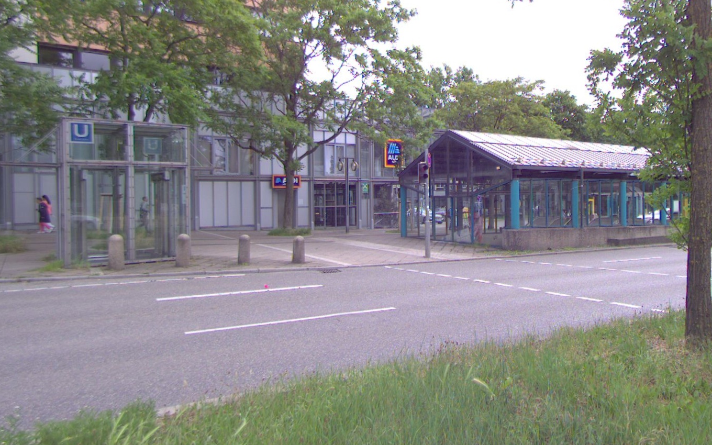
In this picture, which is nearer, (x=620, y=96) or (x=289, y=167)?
(x=620, y=96)

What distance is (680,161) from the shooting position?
14.0ft

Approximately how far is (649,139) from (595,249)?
46.5ft

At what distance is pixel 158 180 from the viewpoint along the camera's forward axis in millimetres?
14934

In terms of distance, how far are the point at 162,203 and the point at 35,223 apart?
1395 cm

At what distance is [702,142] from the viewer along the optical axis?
12.8 feet

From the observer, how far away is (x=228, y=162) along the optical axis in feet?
97.6

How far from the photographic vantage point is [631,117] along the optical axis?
5.16m

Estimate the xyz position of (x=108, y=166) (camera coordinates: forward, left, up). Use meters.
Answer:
(15.96, 7.17, 1.59)

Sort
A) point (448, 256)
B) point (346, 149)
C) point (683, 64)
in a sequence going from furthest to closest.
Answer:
1. point (346, 149)
2. point (448, 256)
3. point (683, 64)

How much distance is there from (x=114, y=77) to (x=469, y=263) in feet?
40.2

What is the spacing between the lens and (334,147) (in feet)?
108

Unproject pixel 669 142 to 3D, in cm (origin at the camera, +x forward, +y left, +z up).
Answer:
(435, -283, 69)

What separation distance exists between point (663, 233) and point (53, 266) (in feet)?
41.7

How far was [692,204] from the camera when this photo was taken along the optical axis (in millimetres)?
4027

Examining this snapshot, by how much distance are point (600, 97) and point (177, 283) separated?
28.7 feet

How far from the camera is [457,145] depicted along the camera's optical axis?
2274 centimetres

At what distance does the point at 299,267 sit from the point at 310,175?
61.8 feet

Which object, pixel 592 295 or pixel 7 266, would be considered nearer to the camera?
pixel 592 295

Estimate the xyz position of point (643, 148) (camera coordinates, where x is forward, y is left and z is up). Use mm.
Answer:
(4825, -2857, 705)

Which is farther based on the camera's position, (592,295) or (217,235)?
(217,235)

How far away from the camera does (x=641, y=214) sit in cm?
2281

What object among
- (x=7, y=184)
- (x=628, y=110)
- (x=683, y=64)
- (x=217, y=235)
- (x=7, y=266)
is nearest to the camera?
(x=683, y=64)
